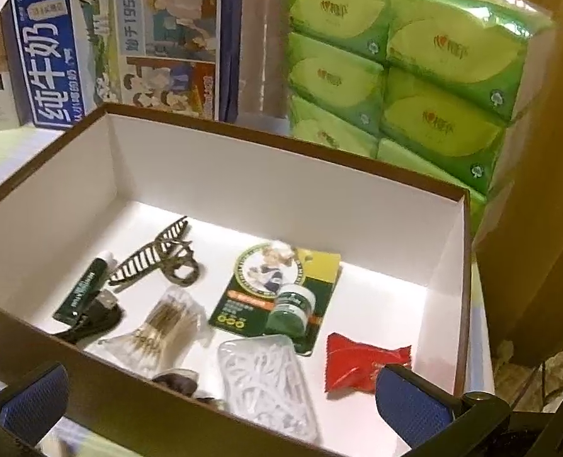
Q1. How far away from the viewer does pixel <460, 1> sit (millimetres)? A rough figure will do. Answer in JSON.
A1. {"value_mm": 343}

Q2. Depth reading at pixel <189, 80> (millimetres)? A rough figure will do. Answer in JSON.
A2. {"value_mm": 523}

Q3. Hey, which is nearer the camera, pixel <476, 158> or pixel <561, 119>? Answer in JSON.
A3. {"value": "pixel <476, 158>"}

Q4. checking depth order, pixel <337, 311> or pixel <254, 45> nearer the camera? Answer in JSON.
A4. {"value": "pixel <337, 311>"}

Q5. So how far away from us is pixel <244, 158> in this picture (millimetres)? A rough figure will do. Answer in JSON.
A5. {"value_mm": 413}

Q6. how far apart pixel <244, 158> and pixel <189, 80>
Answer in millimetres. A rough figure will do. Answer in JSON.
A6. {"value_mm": 171}

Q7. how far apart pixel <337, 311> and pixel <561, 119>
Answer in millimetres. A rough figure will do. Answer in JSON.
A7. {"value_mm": 457}

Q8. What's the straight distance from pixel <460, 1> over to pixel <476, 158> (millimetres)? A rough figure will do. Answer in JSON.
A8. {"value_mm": 141}

